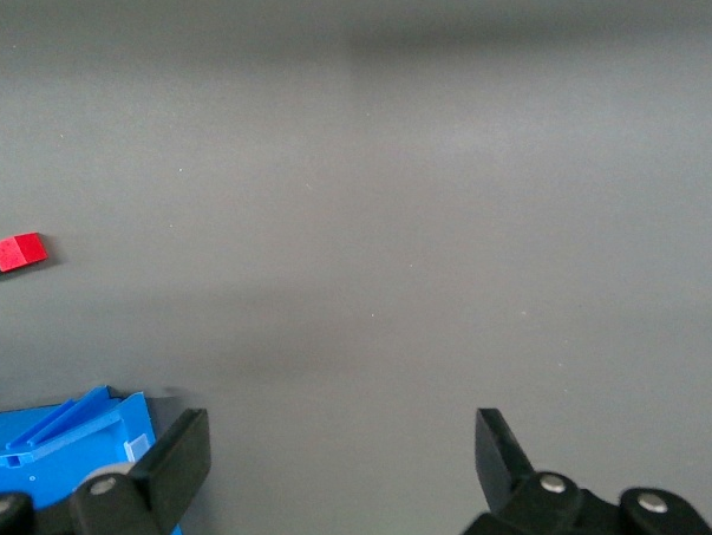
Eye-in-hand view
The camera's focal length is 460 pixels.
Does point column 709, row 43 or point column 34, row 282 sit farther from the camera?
point column 34, row 282
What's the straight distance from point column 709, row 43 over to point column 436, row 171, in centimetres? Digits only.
32.9
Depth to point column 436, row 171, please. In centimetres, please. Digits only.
53.9
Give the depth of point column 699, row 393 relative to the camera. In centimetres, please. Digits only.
58.5
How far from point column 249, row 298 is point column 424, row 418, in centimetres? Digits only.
28.0
